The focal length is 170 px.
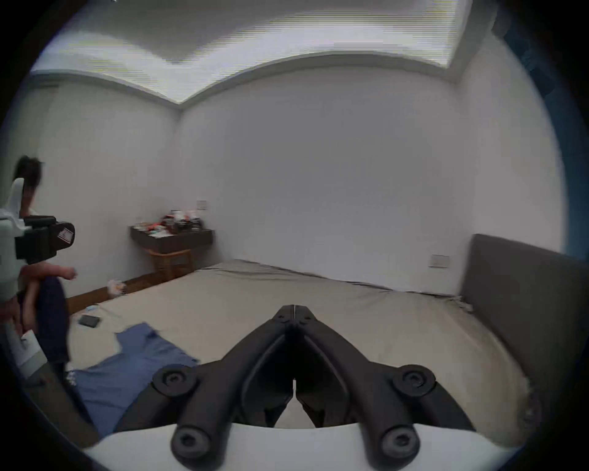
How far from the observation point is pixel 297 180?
1319 mm

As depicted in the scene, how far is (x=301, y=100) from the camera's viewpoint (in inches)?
46.97

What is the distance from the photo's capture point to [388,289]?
1.079 metres

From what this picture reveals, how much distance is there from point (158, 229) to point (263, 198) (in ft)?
3.516

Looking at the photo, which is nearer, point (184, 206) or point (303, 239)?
point (303, 239)

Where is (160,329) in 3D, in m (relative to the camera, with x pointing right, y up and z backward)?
(-0.530, -0.371, -0.492)

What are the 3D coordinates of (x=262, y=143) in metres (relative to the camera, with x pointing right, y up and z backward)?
(-0.291, 0.834, -1.419)

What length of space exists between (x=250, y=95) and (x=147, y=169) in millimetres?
1463

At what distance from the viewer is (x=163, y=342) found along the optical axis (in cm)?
42.9

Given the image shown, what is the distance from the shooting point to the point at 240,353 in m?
0.062

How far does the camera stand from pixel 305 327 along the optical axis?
8.3 cm

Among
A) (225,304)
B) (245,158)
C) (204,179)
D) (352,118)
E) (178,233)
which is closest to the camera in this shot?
(225,304)

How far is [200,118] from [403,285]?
285.0cm

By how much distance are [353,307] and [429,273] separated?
24.90 inches

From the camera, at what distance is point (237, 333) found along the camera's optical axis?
1.931 ft

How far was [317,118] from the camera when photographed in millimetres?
1168

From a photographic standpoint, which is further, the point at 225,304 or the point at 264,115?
the point at 264,115

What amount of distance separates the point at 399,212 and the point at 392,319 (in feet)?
2.214

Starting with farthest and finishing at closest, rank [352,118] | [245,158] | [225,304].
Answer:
1. [245,158]
2. [352,118]
3. [225,304]

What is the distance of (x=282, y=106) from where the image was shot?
4.183 ft

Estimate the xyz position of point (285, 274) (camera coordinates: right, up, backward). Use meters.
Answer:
(-0.063, -0.281, -1.239)

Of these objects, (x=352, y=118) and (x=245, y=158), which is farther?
(x=245, y=158)

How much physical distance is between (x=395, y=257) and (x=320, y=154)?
3.016 feet
